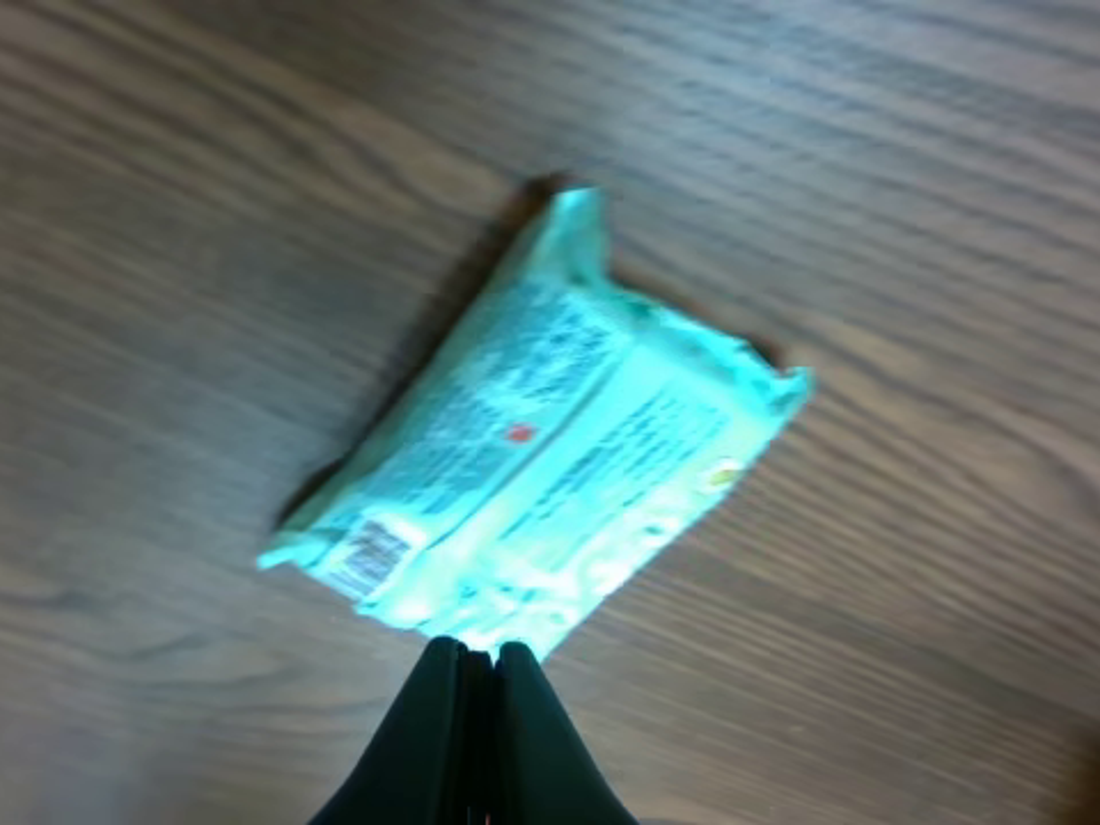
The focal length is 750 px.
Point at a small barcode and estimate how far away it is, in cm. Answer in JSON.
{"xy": [376, 548], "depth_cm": 18.6}
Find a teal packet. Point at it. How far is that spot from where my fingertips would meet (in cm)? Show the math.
Where the fingertips would meet: at (471, 677), depth ≈ 9.5 cm
Teal packet: at (585, 420), depth ≈ 16.0 cm
Forward = object depth - fingertip depth = 16.0 - 9.5 = 6.5 cm
Right of the fingertips ≈ 2.4 cm
Down from the fingertips ≈ -3.2 cm
Distance = √(forward² + right² + down²) = √(6.5² + 2.4² + (-3.2)²) = 7.6 cm
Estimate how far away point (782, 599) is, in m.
0.21
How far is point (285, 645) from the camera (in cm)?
22.9
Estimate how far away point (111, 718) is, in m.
0.25
